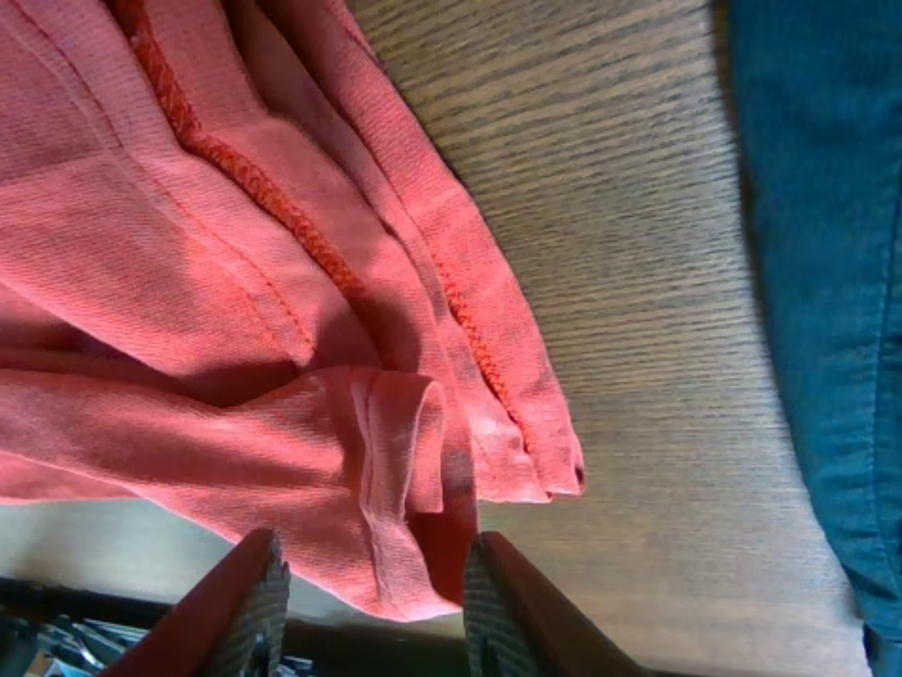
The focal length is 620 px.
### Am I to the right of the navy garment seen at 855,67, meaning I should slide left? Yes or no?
no

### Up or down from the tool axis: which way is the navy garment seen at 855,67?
up

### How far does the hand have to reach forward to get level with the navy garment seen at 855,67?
1.0 centimetres

